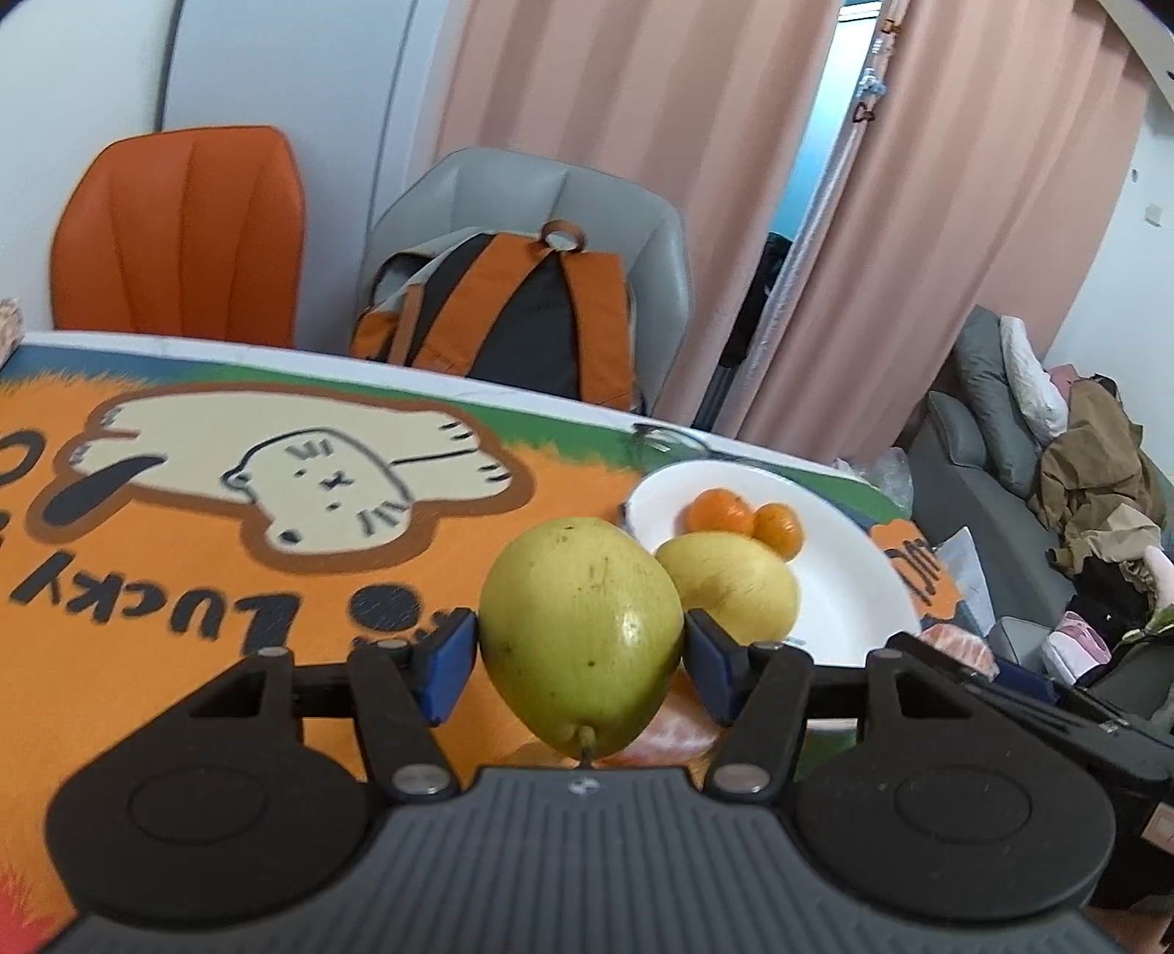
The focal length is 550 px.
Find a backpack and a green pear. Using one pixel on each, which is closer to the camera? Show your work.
Backpack: pixel (536, 312), depth ≈ 64.5 cm
Green pear: pixel (580, 617), depth ≈ 12.3 cm
Depths: 12.3 < 64.5
Closer: green pear
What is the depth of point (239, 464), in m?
0.30
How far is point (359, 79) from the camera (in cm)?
68.2
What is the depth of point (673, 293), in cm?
70.2
